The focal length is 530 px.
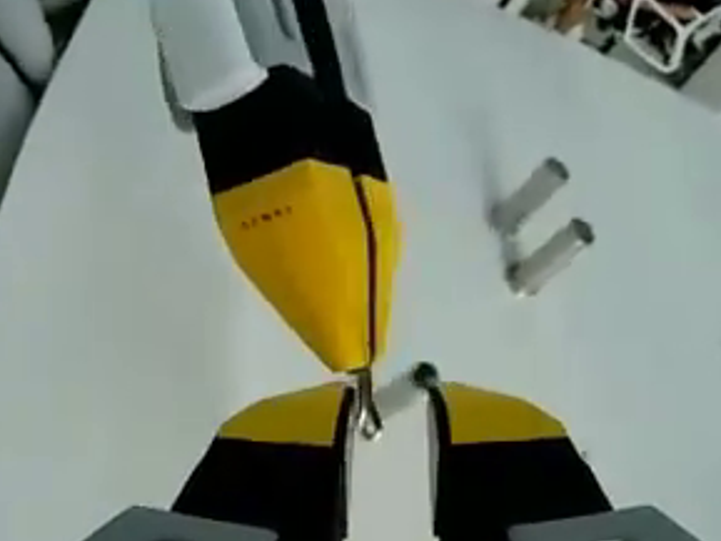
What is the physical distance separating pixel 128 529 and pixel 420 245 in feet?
0.901

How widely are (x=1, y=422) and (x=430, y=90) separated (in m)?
0.382

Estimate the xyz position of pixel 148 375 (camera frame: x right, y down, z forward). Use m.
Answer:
(-0.093, 0.050, 0.220)

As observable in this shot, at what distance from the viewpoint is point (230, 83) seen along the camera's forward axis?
0.319ft

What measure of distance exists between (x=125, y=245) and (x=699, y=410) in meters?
0.423

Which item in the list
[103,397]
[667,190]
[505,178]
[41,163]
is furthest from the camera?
[667,190]

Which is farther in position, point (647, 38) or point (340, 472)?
point (647, 38)

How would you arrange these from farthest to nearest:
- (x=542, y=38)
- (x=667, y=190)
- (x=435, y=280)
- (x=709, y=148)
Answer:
(x=709, y=148) > (x=542, y=38) > (x=667, y=190) > (x=435, y=280)

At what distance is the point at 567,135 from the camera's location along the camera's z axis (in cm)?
47.5

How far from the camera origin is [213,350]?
23.9 centimetres

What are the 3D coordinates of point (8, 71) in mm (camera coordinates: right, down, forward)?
(-205, -103, 239)

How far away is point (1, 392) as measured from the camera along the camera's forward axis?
0.603ft

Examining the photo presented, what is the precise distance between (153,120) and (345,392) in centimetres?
23.8

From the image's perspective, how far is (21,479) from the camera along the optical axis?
0.172 meters

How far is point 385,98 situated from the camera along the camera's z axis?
1.260 ft

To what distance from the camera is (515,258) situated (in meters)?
0.355

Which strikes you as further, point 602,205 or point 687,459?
point 602,205

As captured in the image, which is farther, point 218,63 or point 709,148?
point 709,148

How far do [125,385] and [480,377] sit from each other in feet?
0.612

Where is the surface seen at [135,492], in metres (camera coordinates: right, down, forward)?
(-0.090, 0.097, 0.193)

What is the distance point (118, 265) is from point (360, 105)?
158 mm

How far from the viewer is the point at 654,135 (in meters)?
0.583

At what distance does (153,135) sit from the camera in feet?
0.917
